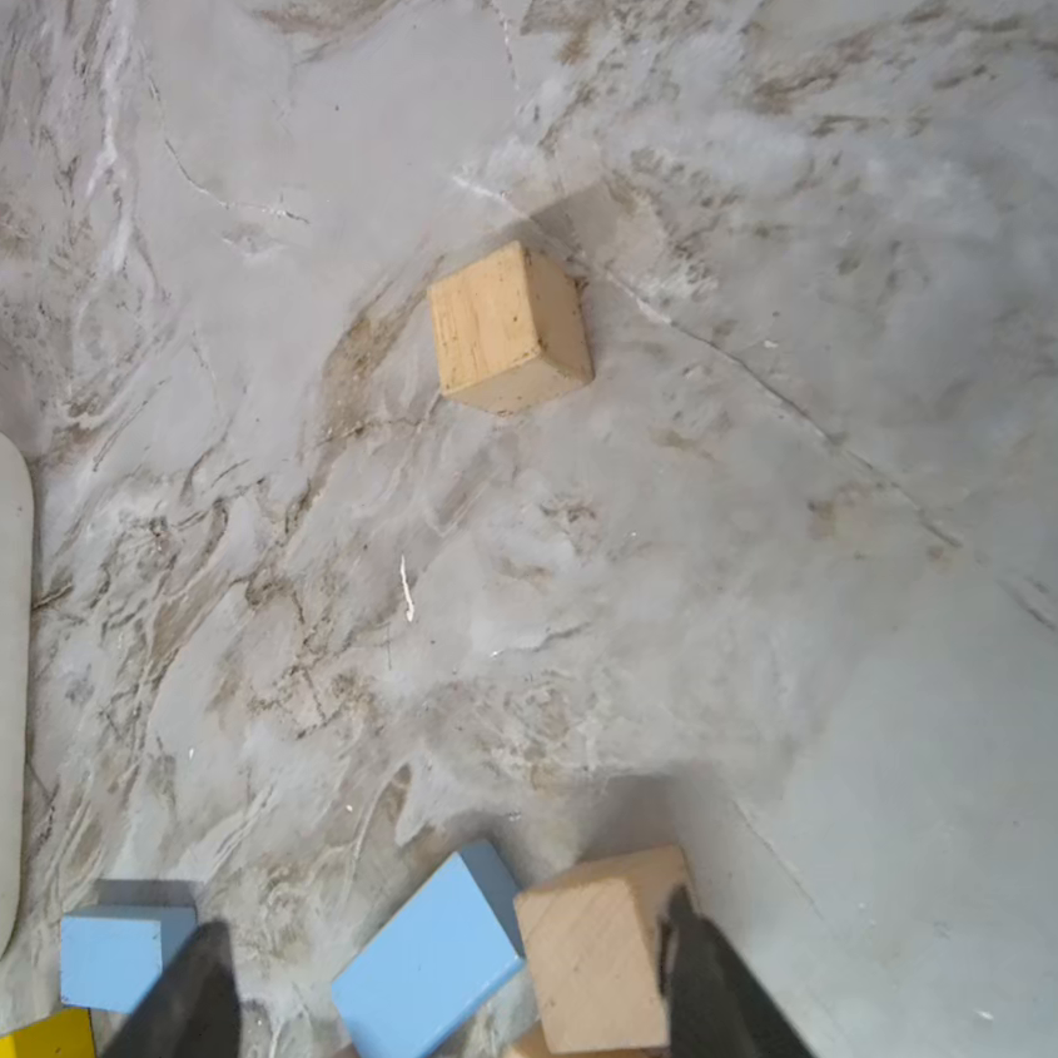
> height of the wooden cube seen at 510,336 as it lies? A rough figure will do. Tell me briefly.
I'd say 30 mm.
